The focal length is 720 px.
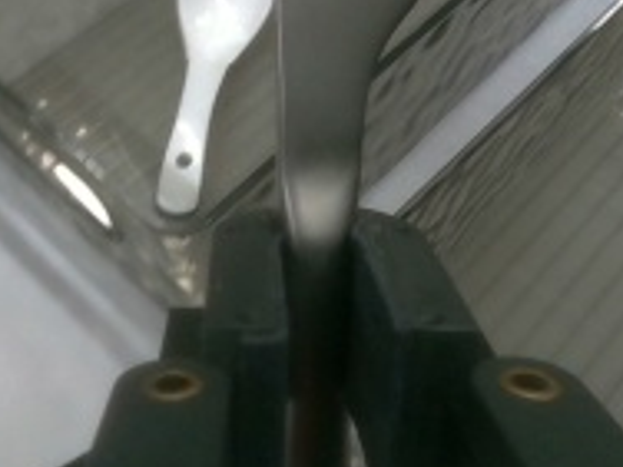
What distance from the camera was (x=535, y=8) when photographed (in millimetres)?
305

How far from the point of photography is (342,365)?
3.41 inches

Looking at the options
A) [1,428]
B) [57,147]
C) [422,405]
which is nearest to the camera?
[422,405]

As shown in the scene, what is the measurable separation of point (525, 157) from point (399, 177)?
4.6 centimetres

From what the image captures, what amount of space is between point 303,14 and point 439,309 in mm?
36

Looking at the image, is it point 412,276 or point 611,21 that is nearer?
point 412,276

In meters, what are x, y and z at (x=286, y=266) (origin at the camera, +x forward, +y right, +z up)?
(0.083, -0.003, -0.004)

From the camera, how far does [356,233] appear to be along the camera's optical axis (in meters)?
0.084

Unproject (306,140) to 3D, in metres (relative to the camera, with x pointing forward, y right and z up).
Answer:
(0.082, -0.001, 0.011)

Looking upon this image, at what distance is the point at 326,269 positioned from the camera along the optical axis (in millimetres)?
84

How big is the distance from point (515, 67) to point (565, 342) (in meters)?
0.125

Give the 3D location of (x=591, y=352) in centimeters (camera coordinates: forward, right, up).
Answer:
(25.3, 9.4, -4.0)

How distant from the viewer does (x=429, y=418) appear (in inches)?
2.82

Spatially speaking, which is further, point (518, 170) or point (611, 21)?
point (518, 170)

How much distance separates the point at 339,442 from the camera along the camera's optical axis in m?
0.090

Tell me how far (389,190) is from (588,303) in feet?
0.265

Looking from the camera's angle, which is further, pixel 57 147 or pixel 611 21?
pixel 611 21

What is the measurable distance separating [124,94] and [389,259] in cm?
24.6

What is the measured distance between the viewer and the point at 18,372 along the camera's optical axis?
23.8 centimetres

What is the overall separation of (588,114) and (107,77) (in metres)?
0.200

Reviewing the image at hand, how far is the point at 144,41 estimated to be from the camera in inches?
12.37

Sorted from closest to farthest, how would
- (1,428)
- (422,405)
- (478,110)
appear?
(422,405)
(1,428)
(478,110)

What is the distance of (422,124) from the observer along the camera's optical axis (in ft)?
0.919
